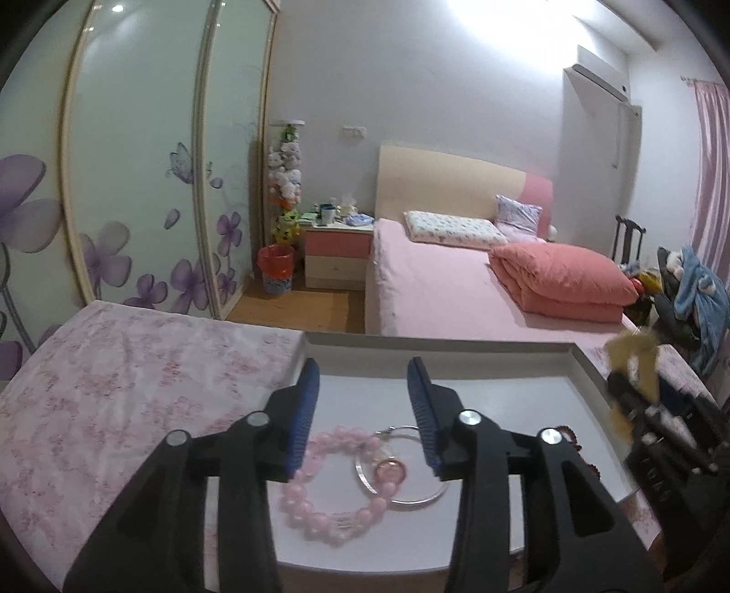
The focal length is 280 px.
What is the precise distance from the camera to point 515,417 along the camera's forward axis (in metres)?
0.22

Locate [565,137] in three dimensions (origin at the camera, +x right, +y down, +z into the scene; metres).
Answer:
(1.730, -1.378, 1.652)

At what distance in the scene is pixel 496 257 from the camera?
4.408 feet

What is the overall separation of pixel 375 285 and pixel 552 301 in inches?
31.10

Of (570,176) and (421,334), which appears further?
(570,176)

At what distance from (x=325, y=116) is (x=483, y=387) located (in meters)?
2.05

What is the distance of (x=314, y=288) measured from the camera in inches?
77.15

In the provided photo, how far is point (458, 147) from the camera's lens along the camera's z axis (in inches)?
70.31

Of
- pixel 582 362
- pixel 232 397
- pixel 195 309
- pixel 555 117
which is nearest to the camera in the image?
pixel 232 397

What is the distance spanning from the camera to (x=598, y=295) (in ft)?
2.96

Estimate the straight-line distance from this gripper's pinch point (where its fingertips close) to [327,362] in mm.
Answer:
140

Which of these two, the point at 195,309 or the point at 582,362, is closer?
the point at 582,362

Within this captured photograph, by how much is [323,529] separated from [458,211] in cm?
210.5

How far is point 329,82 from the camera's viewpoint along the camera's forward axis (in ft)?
5.16

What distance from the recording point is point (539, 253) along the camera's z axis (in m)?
1.05

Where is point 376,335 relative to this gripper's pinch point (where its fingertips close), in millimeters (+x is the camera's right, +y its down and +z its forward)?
(12, 2, 139)

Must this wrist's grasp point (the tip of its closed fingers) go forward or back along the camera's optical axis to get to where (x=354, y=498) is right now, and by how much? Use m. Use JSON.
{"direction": "forward", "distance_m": 0.021}

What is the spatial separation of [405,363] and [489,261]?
1.42 metres

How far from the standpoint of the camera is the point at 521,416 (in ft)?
0.71

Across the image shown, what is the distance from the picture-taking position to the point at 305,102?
164.8 cm

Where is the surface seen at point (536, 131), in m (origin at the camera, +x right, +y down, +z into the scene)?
(1.405, -1.358, 1.662)

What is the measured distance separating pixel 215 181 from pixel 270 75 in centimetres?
107.3

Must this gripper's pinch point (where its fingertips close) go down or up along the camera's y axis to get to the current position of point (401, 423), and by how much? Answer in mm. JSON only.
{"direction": "down", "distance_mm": 69}

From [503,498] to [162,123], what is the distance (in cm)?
132.7

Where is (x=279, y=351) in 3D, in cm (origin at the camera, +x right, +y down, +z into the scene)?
(-9.0, 5.7, 28.5)

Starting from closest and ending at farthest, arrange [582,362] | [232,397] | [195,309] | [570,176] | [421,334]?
[232,397], [582,362], [421,334], [195,309], [570,176]
